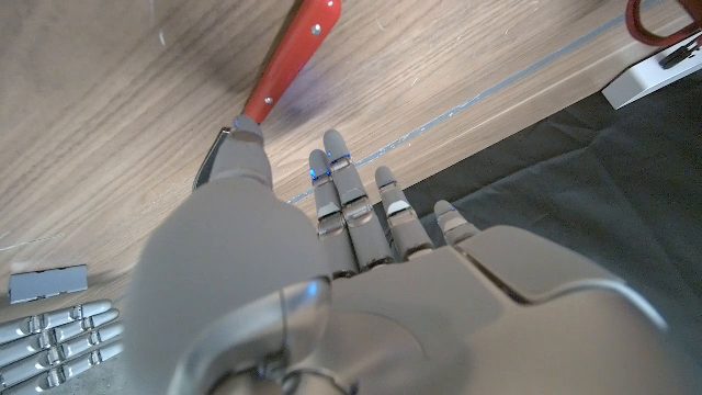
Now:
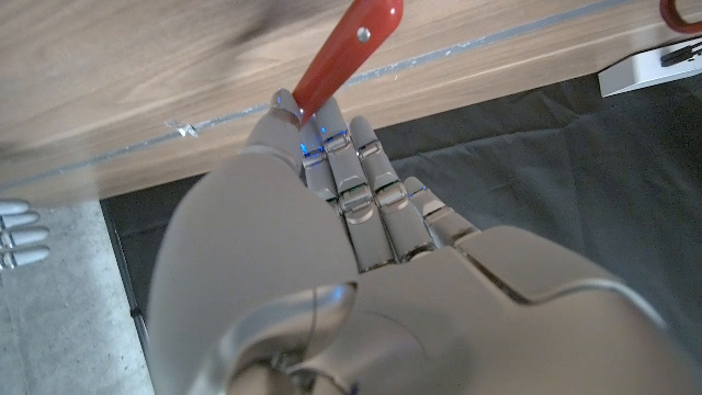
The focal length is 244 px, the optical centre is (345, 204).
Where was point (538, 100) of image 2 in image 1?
[549, 128]
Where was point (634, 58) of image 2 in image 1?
[632, 70]
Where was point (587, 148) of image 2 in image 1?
[622, 159]
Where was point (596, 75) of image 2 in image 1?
[599, 93]
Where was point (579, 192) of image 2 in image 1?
[634, 204]
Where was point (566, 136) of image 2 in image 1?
[593, 153]
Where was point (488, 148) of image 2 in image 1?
[516, 183]
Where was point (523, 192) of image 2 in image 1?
[570, 217]
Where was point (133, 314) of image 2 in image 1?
out of view
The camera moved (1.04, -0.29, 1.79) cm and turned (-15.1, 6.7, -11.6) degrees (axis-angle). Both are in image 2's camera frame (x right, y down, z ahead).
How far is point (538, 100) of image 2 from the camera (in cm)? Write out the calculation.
Match in image 1: (549, 128)
Lens distortion: small, but non-square pixels can throw off triangulation
Estimated depth ≈ 49.6 cm
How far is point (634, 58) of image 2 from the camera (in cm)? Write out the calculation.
Match in image 1: (632, 70)
Lens distortion: small, but non-square pixels can throw off triangulation
Estimated depth ≈ 40.5 cm
